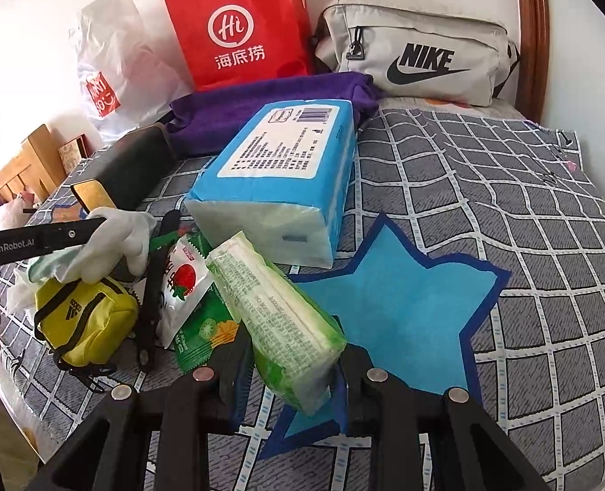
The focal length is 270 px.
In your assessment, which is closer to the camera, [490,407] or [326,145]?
[490,407]

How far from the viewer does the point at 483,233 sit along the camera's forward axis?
0.157 metres

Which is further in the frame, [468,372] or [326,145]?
[326,145]

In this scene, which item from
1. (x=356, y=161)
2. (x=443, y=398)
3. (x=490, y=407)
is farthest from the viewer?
(x=356, y=161)

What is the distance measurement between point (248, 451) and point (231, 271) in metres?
0.088

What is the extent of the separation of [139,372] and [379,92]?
47.3cm

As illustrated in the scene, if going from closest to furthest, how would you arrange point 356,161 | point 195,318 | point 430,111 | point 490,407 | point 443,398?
point 443,398 → point 490,407 → point 195,318 → point 356,161 → point 430,111

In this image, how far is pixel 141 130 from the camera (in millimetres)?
275

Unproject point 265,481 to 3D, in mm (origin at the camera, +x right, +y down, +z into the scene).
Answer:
(-16, 107, 89)

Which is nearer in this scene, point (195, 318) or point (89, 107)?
point (195, 318)

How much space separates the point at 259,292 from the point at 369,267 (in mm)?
90

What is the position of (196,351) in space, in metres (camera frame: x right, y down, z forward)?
(-0.061, 0.061, 0.141)

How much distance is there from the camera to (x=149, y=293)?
167mm

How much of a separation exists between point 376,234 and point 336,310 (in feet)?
0.215

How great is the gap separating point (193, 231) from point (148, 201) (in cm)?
11.7

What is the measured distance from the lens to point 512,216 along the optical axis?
0.577ft

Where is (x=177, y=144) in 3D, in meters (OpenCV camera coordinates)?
(-0.156, -0.129, 0.304)

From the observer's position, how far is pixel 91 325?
0.441 feet

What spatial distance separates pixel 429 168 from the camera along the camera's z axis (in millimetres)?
223

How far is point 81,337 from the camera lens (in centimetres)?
13.1

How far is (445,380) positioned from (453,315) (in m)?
0.037

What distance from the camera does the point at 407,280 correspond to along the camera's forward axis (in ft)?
0.505

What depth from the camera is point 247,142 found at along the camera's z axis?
0.190m
